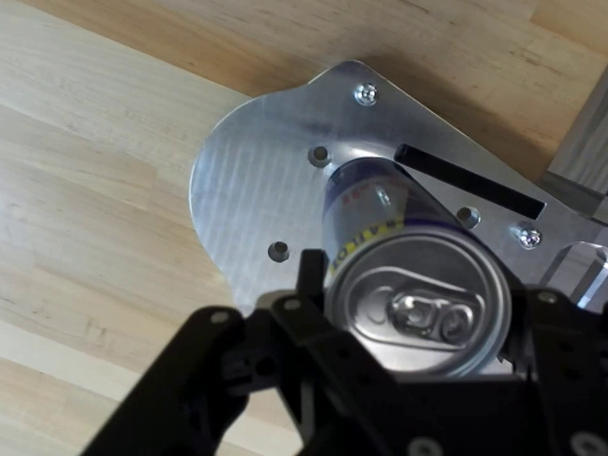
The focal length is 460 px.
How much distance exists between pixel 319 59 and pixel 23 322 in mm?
305

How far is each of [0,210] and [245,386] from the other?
1.013ft

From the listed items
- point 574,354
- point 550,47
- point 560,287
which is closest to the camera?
point 574,354

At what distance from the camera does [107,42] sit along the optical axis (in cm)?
29.3

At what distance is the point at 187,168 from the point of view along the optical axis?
1.034 feet

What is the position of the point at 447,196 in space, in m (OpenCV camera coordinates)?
(0.089, -0.020, 0.287)

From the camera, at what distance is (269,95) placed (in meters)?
0.275

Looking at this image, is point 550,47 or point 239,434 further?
point 239,434

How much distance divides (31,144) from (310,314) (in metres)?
0.290

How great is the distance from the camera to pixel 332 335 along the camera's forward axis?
0.099 metres

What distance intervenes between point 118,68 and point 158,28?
0.037 metres

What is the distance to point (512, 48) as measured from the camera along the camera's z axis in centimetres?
27.3

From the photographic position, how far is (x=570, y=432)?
7.2 centimetres

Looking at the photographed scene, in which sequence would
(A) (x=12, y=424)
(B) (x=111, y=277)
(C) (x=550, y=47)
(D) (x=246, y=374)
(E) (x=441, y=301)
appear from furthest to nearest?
(A) (x=12, y=424) → (B) (x=111, y=277) → (C) (x=550, y=47) → (E) (x=441, y=301) → (D) (x=246, y=374)

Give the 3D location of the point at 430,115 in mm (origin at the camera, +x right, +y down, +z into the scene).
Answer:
(75, -66, 271)

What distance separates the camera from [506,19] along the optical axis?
26.8 cm

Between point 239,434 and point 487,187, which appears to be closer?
point 487,187

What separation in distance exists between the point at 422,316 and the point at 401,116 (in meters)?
0.167

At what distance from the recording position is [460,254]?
0.433 feet

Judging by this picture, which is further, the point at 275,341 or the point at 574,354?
the point at 275,341

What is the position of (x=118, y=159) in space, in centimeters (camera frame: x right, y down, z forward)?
(-12.7, -4.7, 31.7)

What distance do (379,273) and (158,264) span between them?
24.4 centimetres

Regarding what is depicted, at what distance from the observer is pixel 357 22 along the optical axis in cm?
27.6
